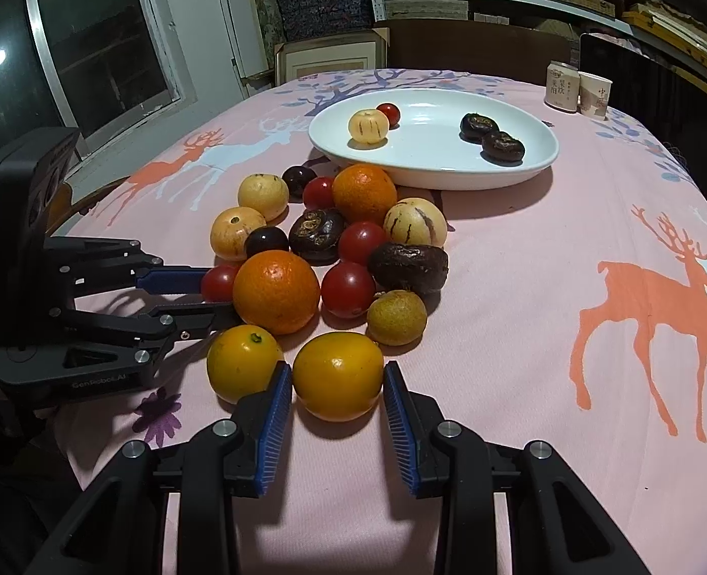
Operator: Distance of the surface at <430, 55> from the lens? In m, please. Roughly is fine.
Robot: roughly 1.09 m
Operator: How far from the camera would you say the surface at <196, 227> is? In m, please. Roughly is fine.
Robot: roughly 0.25 m
Operator: Let me check the distance from the surface at <349, 298> to the surface at <298, 425>. In m, please. Roughly is fine.
Robot: roughly 0.07 m
Operator: Is the surface at <295, 86> more distant from the camera than 0.3 m? Yes or no?
Robot: yes
Operator: nearer the camera? the surface at <239, 128> or the surface at <298, 425>
Robot: the surface at <298, 425>
Operator: 0.3 m — is the surface at <349, 298> closer than that to the camera? Yes or no?
Robot: yes
